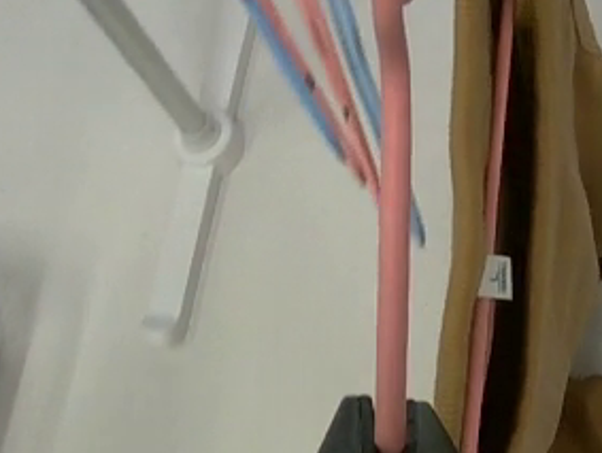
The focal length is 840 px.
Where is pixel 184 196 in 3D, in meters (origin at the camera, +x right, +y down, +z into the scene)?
(-0.097, -0.024, 0.727)

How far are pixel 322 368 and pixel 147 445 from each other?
0.497ft

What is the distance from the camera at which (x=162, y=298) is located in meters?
0.691

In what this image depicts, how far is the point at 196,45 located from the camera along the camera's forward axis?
82.0cm

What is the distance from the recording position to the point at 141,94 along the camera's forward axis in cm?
81.6

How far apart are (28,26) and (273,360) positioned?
461 millimetres

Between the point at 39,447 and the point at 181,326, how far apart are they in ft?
0.501

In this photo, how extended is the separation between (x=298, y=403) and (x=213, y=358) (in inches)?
3.28

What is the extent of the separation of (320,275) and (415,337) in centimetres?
9.7

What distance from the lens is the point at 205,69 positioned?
80.5cm

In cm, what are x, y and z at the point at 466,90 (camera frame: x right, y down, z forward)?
(3.8, -3.1, 19.0)

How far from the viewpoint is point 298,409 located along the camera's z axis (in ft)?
2.088

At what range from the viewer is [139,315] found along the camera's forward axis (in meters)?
0.714

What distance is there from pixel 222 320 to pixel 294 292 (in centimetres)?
6.4

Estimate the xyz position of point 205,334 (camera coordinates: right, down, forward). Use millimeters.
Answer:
(-77, 89, 688)

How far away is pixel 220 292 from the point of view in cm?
70.1

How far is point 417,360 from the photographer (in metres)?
0.623

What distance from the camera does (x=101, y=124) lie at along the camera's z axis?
81.5 cm
